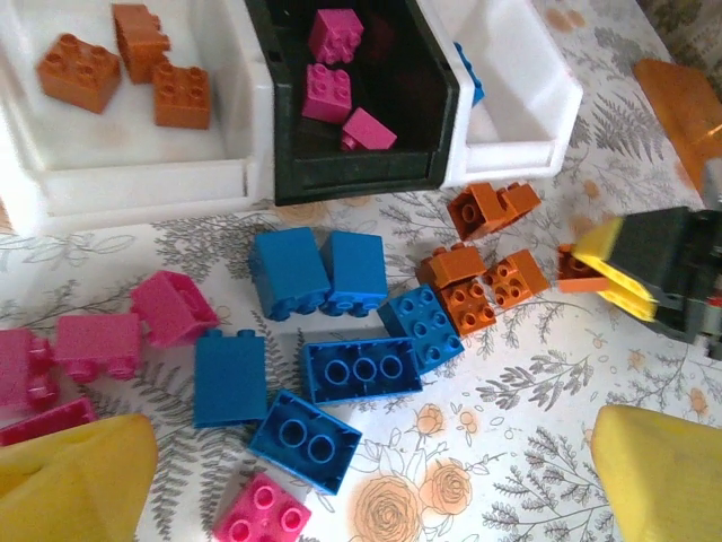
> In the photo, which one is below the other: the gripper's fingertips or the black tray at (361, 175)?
the gripper's fingertips
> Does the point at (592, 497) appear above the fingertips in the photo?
no
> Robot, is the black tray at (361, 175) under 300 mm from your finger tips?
yes
